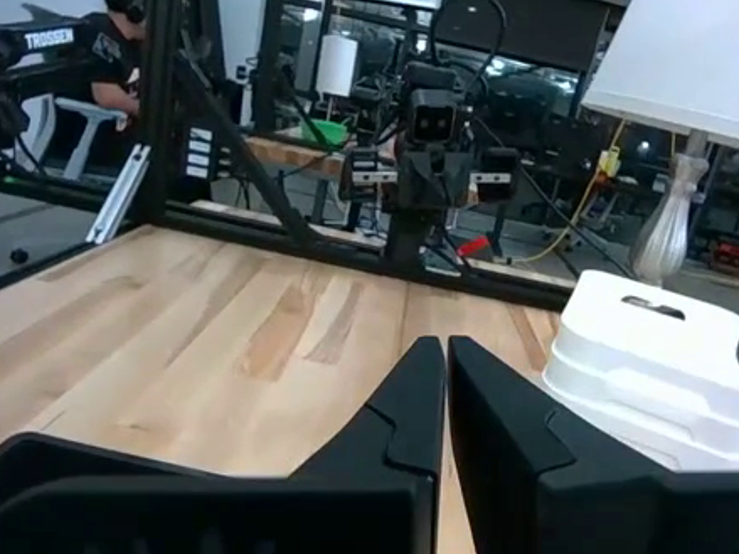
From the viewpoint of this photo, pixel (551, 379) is 37.1 cm away.
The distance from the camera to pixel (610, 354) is 34.6 cm.
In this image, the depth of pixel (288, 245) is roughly 76.9 cm.
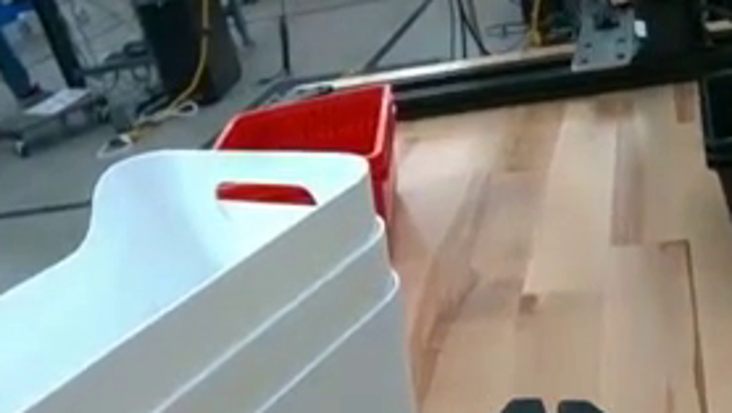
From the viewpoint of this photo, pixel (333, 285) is 29.4 cm away.
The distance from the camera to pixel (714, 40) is 74.4 cm.
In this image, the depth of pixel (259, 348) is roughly 27.3 cm.
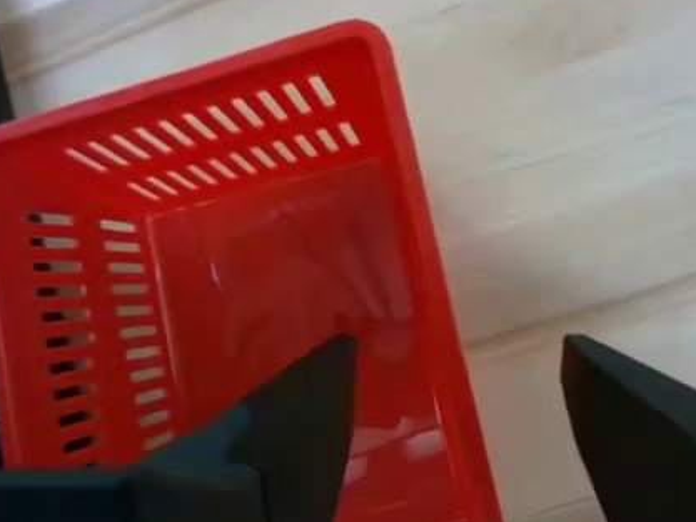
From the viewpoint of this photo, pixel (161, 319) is 18.8 cm away.
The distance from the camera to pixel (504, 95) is 16.8 cm.
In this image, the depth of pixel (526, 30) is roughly 16.7 cm.
